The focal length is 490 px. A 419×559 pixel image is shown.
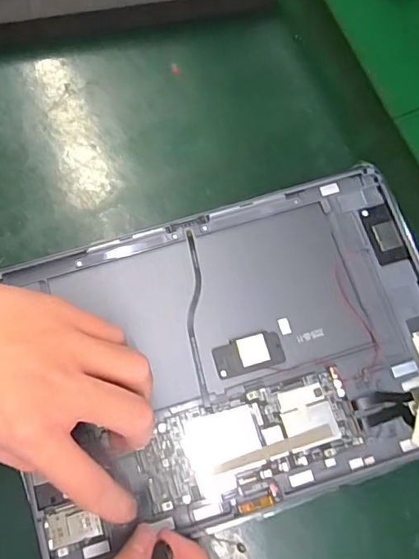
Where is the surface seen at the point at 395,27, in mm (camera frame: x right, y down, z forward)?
(153, -215, 417)

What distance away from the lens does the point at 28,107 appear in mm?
327

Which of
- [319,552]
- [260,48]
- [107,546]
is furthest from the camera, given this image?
[260,48]

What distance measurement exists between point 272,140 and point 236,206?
72 mm

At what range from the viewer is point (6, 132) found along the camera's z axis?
0.323 metres

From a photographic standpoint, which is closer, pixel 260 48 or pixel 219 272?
pixel 219 272

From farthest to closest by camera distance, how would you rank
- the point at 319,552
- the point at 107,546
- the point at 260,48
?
the point at 260,48, the point at 319,552, the point at 107,546

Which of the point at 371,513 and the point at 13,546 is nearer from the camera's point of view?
the point at 13,546

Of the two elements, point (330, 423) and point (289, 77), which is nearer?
point (330, 423)

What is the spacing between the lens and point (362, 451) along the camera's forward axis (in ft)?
0.988

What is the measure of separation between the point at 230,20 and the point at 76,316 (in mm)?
256

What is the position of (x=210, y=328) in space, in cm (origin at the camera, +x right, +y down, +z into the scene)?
(-0.2, 2.6, 29.9)

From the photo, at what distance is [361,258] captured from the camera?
32.0 cm

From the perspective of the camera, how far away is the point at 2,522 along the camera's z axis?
29.6cm

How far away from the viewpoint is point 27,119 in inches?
12.81

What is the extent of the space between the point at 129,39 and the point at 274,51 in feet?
0.354

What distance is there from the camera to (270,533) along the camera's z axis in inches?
12.39

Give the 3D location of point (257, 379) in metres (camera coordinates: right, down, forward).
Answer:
(0.024, 0.054, 0.299)

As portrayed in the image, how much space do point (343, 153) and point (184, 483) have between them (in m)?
0.238

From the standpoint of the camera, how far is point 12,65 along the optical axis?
33.5 centimetres

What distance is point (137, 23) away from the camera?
342 millimetres

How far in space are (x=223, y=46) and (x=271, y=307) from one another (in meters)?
0.196

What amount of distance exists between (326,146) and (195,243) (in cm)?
12.6
